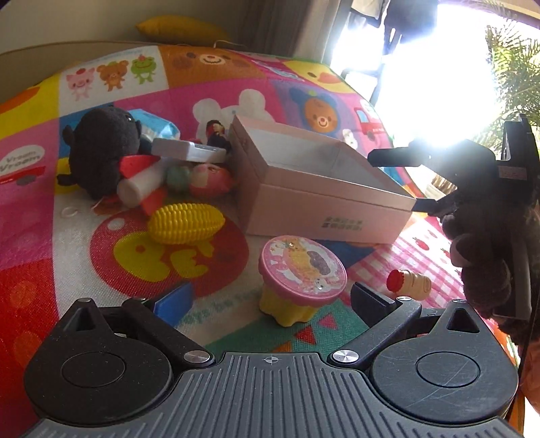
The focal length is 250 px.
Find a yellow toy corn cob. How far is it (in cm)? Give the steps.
Location: (186, 222)
Edges: (186, 203), (186, 244)
Apparent size = 244 - 203 = 41 px
Actual size ≈ 3.2 cm
Depth = focal length × actual size / apparent size = 250 × 3.2 / 41 = 19.5 cm
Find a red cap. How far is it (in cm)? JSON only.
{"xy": [395, 280], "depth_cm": 20.9}
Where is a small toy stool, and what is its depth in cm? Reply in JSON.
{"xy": [302, 276], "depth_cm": 14.0}
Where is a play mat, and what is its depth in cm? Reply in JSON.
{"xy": [216, 101], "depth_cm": 38.6}
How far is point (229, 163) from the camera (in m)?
0.31
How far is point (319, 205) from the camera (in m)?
0.23
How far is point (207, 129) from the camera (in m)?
0.33
